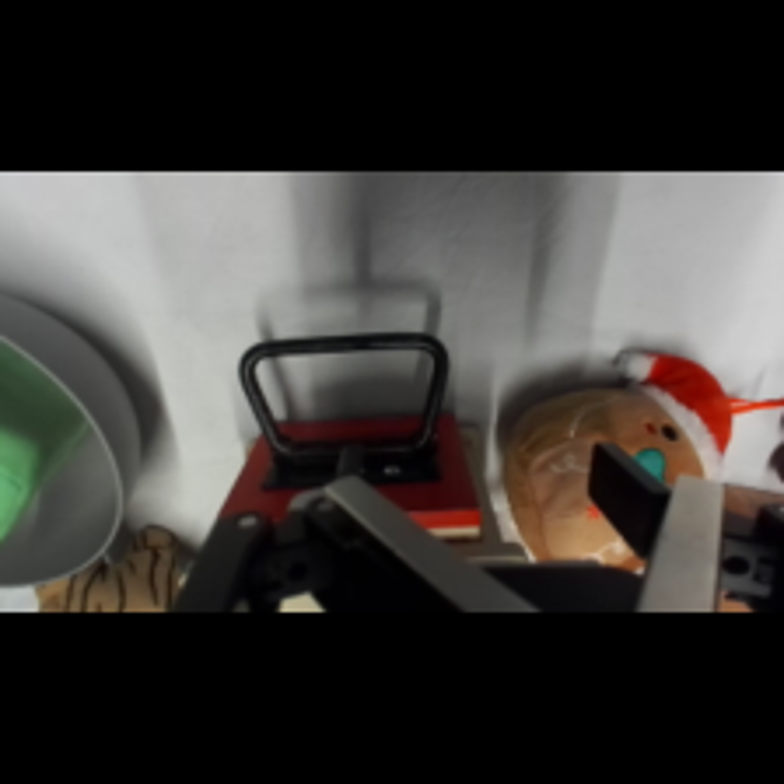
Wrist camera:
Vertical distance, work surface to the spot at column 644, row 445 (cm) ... 5.6
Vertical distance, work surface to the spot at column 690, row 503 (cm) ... 16.5
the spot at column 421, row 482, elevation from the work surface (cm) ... 7.5
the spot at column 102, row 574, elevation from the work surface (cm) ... 5.0
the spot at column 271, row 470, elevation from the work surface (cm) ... 5.9
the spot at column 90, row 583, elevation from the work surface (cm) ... 5.6
